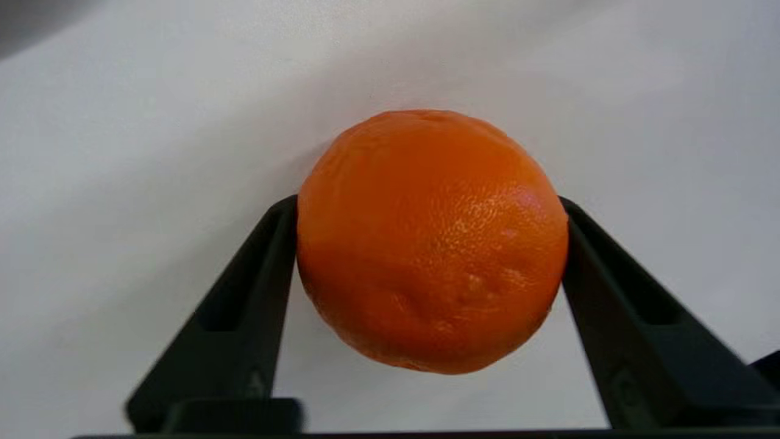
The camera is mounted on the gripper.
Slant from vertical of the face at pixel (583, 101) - 90°
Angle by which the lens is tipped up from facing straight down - 21°
